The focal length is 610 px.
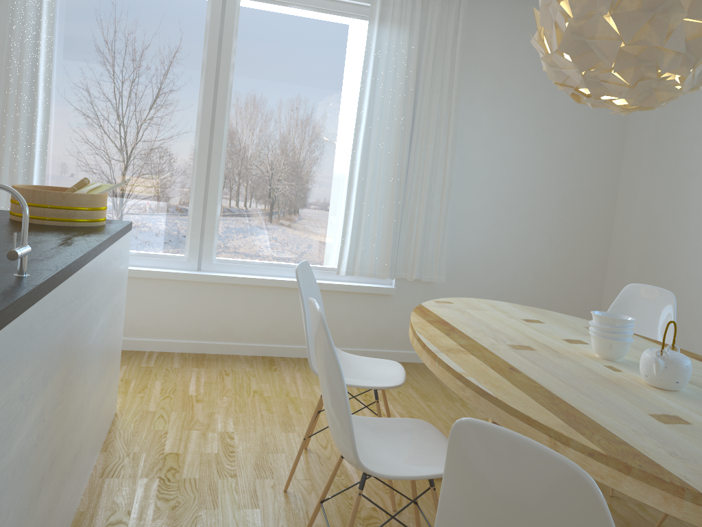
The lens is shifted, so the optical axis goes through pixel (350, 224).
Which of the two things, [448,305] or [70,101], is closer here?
[448,305]

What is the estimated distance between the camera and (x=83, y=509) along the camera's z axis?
2.15m

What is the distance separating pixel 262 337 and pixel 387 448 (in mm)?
2391

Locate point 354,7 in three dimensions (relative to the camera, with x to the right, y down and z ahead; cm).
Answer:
(3, -149, 415)

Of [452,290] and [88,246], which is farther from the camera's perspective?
[452,290]

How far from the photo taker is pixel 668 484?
124 centimetres

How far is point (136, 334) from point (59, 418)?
2346 millimetres

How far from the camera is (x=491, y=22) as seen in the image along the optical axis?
4.31 m

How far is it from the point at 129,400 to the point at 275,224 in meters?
1.53

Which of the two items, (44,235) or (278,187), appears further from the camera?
(278,187)

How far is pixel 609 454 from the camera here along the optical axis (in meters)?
1.34

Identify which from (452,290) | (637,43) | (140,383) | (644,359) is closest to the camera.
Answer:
(637,43)

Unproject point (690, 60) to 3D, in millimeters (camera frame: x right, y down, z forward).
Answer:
(1005, -489, 1798)

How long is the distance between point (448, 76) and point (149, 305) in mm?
2544

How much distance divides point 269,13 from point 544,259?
267 centimetres

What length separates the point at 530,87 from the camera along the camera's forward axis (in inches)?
174

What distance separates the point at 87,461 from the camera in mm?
2276

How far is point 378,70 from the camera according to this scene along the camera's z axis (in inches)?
163

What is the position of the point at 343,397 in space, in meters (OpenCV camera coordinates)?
(-0.02, 0.46, 1.63)

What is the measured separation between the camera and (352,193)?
4.17 metres

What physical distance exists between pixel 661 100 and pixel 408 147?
7.59 ft

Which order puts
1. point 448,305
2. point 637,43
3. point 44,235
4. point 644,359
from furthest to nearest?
point 448,305
point 44,235
point 644,359
point 637,43

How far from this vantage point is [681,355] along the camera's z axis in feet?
6.20
